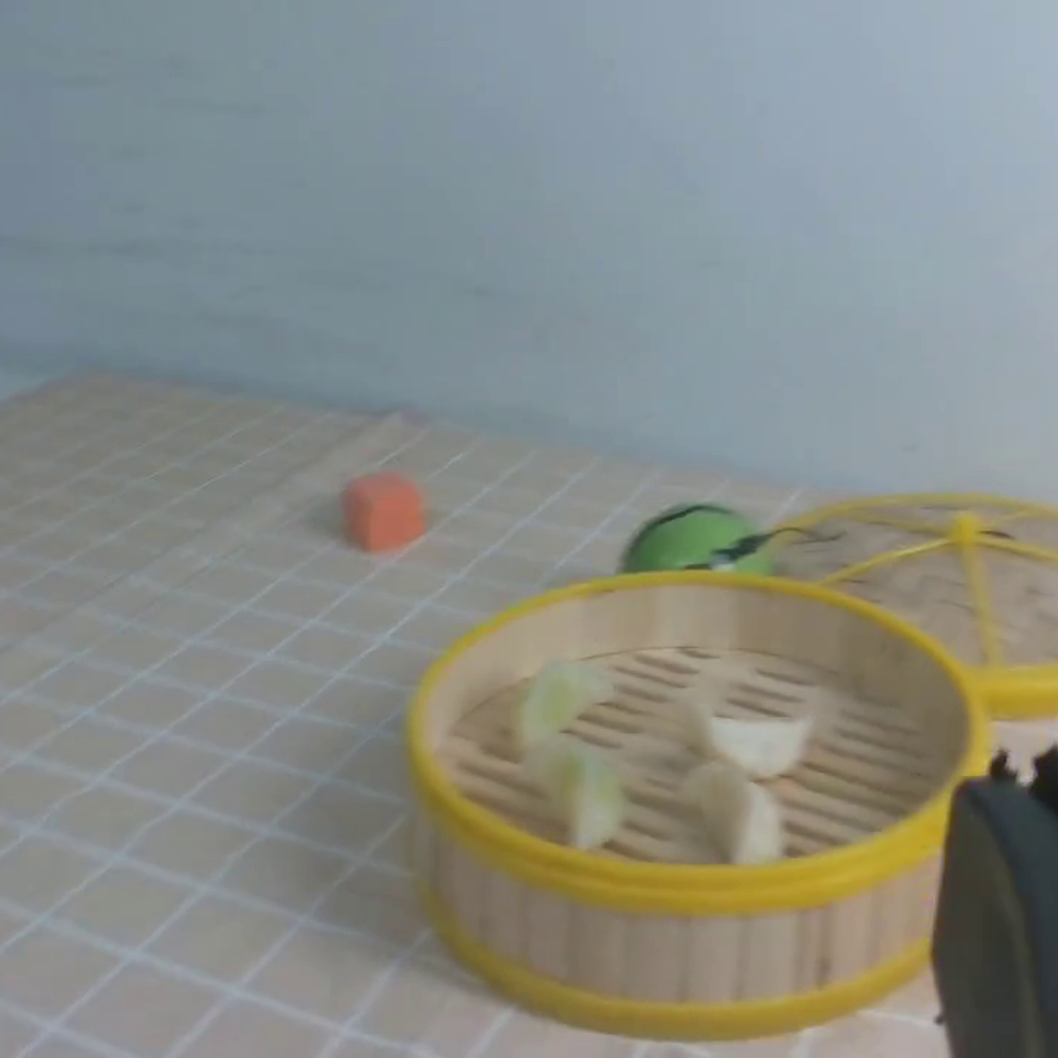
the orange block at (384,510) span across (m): 0.049
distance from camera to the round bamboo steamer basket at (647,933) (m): 0.435
